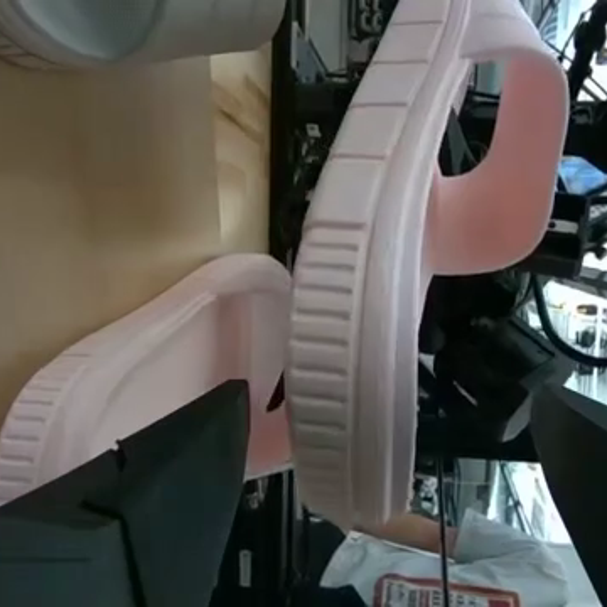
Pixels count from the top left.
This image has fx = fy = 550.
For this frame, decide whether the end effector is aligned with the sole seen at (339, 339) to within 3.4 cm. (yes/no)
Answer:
yes
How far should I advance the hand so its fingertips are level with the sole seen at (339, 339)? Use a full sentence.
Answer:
In the gripper's forward direction, the gap from the tips to the sole seen at (339, 339) measures 0.3 in.
